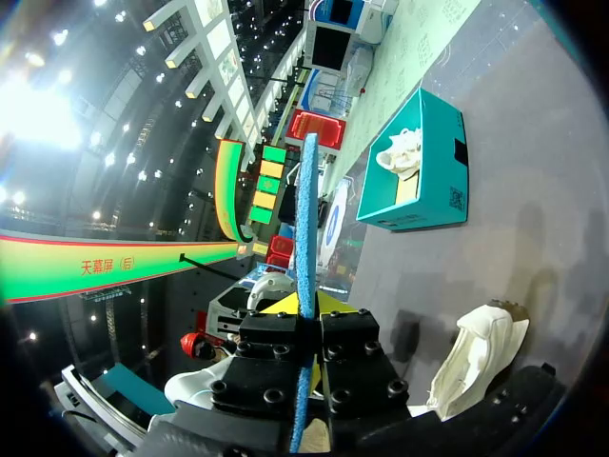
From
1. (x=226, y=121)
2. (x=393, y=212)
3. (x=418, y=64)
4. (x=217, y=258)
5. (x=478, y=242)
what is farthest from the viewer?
(x=217, y=258)

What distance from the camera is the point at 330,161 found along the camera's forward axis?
802.1 cm

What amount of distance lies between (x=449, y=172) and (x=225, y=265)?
339.57 inches

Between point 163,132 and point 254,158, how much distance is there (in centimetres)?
415.6

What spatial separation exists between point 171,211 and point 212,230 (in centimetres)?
222.6

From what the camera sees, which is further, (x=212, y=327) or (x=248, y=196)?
(x=248, y=196)

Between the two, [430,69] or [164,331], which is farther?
[164,331]

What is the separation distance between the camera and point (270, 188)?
7865 millimetres

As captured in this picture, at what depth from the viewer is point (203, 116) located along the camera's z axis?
5803 mm

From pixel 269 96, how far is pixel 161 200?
20.749ft

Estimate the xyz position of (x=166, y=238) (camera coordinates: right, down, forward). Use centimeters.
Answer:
(-505.5, 69.1, 584.3)

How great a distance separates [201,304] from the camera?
6.509 m

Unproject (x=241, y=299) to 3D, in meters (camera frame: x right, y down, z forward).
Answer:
(-2.033, 2.422, 5.506)

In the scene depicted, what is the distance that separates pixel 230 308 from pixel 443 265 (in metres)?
5.632

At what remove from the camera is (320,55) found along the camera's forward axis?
18.796ft

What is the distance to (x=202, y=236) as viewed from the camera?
7638mm

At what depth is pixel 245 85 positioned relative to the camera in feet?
22.182

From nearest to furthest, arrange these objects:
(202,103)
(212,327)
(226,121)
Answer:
1. (212,327)
2. (202,103)
3. (226,121)

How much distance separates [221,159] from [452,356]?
26.252 feet

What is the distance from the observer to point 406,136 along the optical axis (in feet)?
1.569

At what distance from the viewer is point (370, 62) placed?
4606mm

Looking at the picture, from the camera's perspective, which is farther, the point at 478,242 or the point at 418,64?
the point at 418,64

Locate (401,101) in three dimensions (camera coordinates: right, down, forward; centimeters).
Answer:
(144.5, -184.0, 253.3)
